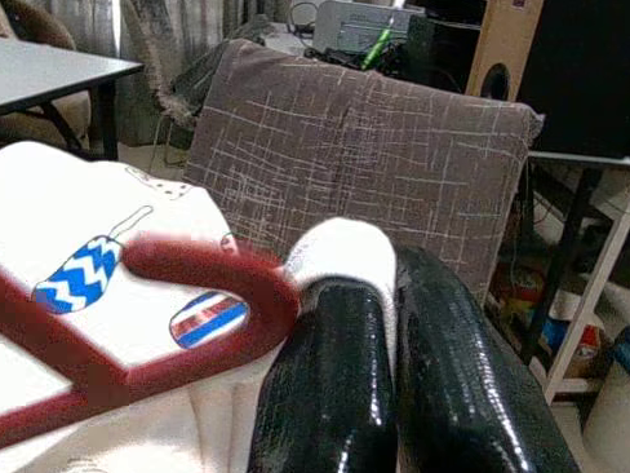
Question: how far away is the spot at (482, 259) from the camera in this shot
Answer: It's roughly 19 inches from the lens.

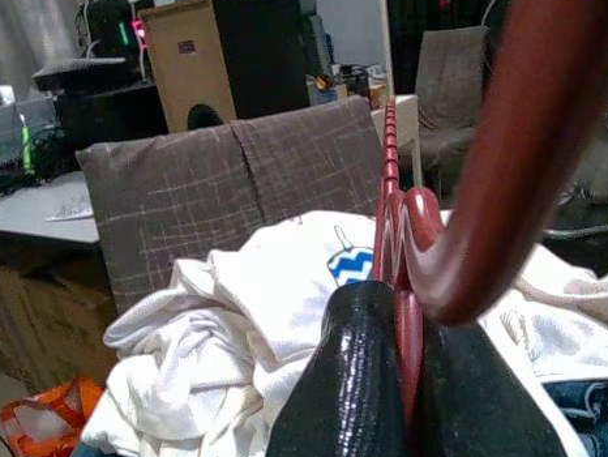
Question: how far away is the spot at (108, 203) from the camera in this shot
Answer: It's roughly 24 inches from the lens.

